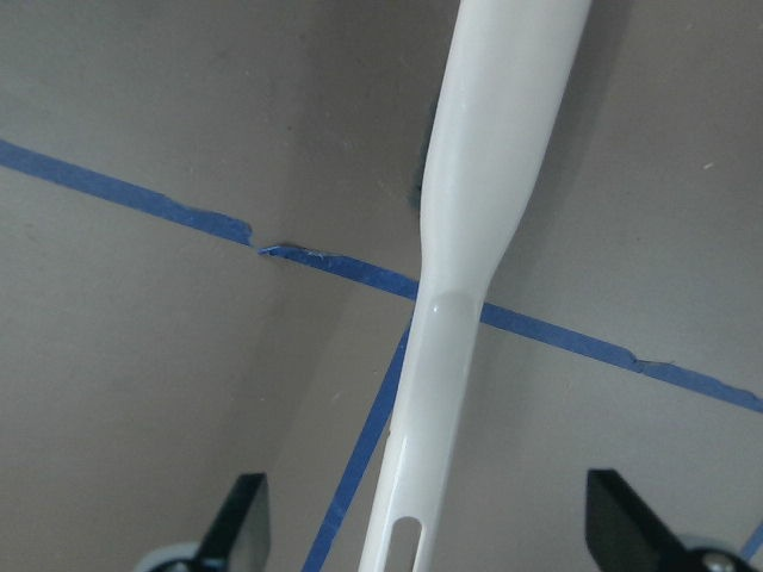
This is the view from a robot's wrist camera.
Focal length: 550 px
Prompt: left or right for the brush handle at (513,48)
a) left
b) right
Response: b

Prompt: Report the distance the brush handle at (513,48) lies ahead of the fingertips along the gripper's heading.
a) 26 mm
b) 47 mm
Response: a

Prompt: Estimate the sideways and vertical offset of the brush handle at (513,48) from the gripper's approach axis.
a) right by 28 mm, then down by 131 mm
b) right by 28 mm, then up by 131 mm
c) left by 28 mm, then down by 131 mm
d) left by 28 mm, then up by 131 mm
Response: b

